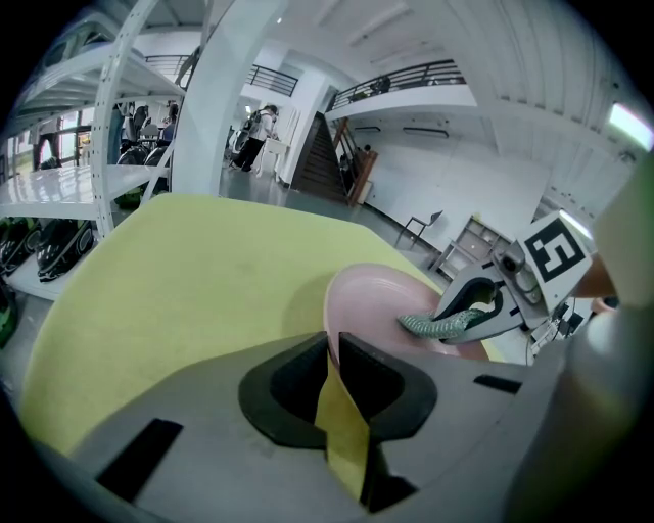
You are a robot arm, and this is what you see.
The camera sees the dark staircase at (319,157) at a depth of 3.18 m.
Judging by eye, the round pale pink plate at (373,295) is 0.20 m from the camera.
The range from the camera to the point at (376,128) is 3.43 m.
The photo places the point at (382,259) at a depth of 0.37 m.
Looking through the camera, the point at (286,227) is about 0.31 m away.
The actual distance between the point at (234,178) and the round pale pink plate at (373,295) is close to 2.73 m.
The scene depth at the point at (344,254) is 0.32 m.
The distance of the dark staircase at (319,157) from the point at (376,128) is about 2.02 m.
